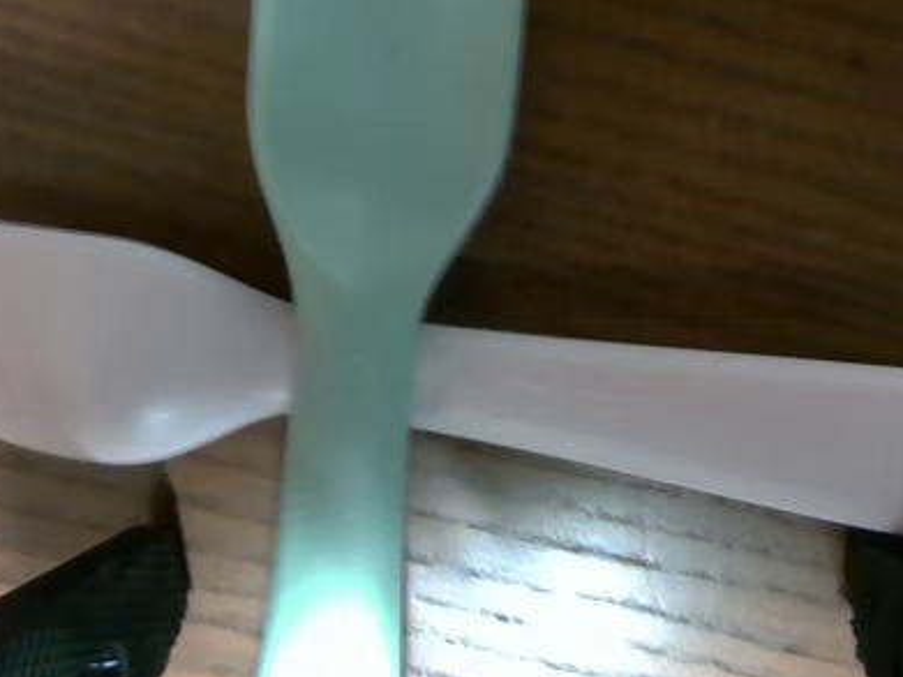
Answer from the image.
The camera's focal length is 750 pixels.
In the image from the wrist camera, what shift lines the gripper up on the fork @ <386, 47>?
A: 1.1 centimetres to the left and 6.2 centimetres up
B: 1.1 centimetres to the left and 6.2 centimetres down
A
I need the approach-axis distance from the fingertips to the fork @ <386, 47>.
0.6 centimetres.
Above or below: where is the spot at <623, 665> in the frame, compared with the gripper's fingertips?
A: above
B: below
B
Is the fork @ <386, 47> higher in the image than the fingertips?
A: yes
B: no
A
